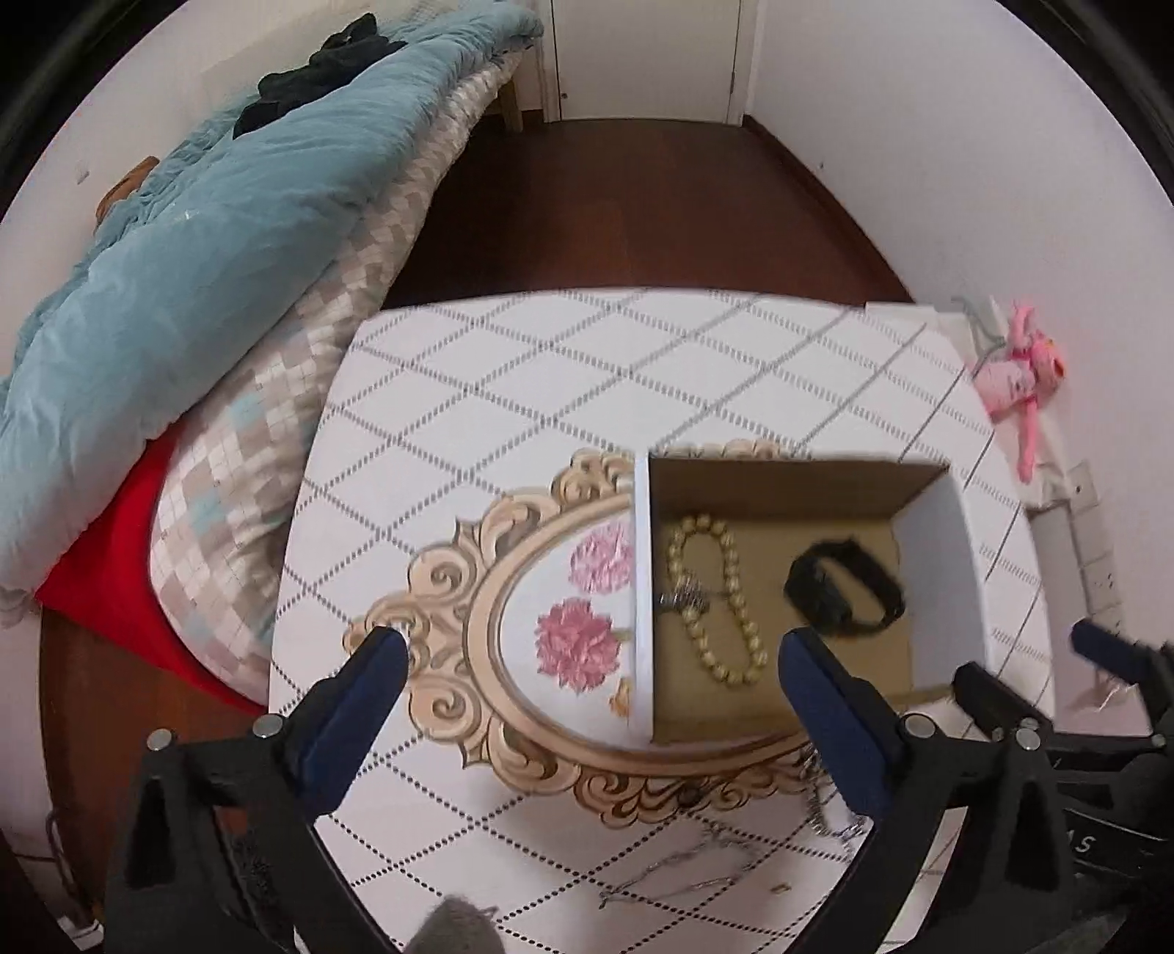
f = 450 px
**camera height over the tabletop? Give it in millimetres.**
It's 239 mm up.

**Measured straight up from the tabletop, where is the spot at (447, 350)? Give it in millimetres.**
Its height is 0 mm.

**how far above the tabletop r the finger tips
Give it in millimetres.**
The drop is 105 mm.

